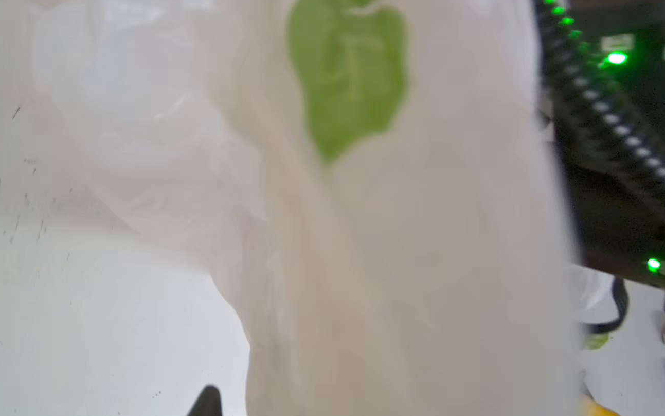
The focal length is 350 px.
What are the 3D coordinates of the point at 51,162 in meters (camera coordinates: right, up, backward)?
(-0.243, 0.037, -0.264)

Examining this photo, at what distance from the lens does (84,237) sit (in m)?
0.260

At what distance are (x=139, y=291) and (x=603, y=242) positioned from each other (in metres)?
0.296

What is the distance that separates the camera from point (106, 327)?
0.823 ft

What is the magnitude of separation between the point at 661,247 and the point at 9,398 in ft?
1.279

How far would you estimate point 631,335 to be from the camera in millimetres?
401

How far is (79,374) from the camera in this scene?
0.238 m

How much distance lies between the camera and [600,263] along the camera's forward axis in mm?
173

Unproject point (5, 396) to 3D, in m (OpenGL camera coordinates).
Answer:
(-0.243, -0.131, -0.220)

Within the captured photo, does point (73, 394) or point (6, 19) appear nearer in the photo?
point (73, 394)

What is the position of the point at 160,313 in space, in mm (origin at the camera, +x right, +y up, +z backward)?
(-143, -82, -266)

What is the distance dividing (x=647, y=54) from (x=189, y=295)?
28.9 centimetres

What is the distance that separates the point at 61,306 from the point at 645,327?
22.15 inches

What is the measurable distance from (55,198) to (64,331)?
103mm

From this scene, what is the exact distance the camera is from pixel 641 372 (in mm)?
394

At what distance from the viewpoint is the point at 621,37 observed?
0.400 feet

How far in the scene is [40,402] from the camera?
226mm

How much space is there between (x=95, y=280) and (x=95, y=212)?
2.12 inches

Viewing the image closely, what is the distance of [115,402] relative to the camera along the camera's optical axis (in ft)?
0.792
